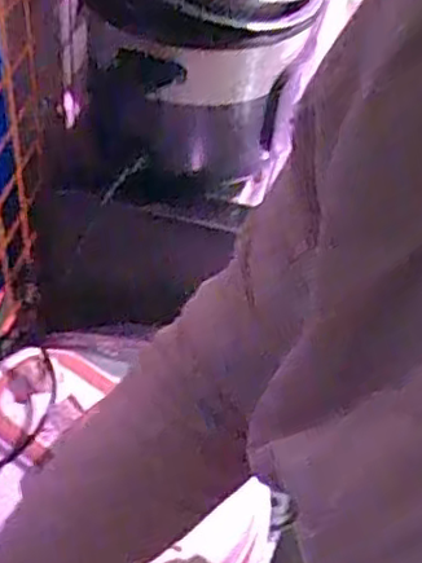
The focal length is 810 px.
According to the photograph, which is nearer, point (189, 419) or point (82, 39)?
point (189, 419)

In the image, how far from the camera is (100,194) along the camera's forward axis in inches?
29.32

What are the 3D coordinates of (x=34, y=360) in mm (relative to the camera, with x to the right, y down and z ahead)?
(-157, 70, 707)

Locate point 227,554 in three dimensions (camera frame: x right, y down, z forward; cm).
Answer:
(1.3, 22.1, 64.4)

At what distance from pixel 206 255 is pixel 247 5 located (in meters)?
0.222

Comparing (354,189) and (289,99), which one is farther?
(289,99)

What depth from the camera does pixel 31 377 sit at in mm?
695

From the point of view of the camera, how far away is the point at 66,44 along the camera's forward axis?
0.821 m

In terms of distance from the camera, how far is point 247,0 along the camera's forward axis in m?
0.660

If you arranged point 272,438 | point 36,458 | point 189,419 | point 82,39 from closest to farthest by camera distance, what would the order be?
point 272,438
point 189,419
point 36,458
point 82,39

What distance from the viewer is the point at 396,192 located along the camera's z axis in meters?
0.262

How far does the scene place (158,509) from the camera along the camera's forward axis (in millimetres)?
481

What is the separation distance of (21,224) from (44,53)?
0.168 metres

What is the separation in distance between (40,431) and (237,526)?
7.02 inches

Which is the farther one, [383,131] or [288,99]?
[288,99]

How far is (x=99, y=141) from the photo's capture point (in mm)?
814

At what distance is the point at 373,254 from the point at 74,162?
0.581 m

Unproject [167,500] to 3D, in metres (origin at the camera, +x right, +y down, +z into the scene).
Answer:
(-0.026, 0.133, 0.483)

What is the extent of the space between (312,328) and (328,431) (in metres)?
0.039

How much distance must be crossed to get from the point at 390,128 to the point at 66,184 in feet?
1.942

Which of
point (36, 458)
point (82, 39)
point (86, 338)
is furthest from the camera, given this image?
point (82, 39)

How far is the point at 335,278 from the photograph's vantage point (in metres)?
0.279

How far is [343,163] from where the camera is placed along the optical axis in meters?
0.269
